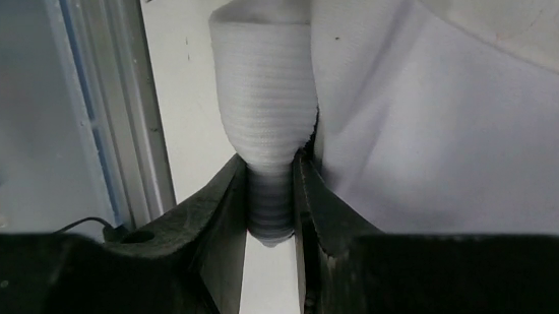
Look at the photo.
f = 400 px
Between the white sock at (440, 123) and the metal rail at (105, 43), my fingertips are closest to the white sock.
